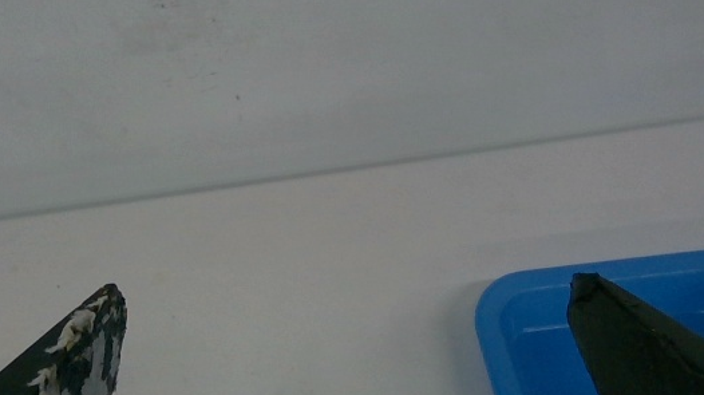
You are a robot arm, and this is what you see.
Is the shallow blue tray less than 12 cm away from the gripper tips or not?

No.

